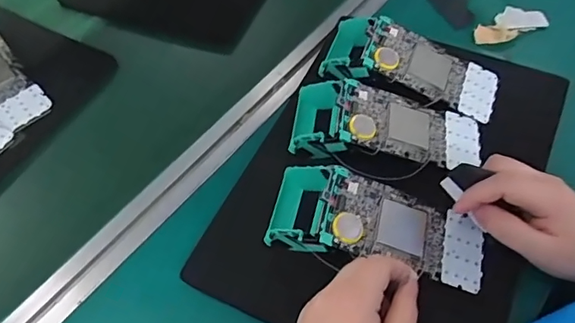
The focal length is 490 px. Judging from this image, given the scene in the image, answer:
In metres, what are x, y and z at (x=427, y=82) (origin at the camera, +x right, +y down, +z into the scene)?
(0.135, -0.077, 0.471)

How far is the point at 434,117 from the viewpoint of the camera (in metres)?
0.459

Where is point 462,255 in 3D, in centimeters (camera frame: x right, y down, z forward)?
(14.1, 7.6, 39.4)

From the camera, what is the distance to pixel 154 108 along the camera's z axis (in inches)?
22.27

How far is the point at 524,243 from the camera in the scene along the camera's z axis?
354 millimetres

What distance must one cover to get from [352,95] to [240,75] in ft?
0.551

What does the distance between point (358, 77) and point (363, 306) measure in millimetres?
231

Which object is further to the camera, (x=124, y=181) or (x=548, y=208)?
(x=124, y=181)

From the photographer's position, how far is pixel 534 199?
35.0 centimetres

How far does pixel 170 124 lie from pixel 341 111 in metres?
0.227

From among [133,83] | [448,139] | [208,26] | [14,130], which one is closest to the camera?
[448,139]

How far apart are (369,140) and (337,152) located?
1.21 inches

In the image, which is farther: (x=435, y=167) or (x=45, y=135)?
(x=45, y=135)

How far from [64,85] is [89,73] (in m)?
0.029

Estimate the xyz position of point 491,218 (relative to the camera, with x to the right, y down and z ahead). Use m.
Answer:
(0.152, 0.043, 0.362)

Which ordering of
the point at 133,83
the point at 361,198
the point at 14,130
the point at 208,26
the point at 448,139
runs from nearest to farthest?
the point at 361,198
the point at 448,139
the point at 14,130
the point at 133,83
the point at 208,26

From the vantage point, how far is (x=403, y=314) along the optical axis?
341 millimetres

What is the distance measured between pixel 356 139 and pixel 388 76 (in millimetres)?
83

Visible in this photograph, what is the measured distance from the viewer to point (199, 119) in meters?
0.571

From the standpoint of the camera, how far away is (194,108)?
0.572 meters

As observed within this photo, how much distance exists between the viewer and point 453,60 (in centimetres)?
48.8

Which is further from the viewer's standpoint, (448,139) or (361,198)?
(448,139)

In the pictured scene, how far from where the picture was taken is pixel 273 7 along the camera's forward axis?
1.955 feet
